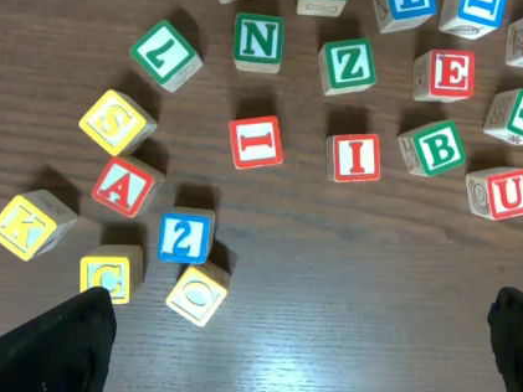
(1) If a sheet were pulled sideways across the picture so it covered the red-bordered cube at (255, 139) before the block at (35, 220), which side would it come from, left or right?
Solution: right
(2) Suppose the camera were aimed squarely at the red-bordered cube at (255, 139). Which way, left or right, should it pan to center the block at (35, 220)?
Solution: left
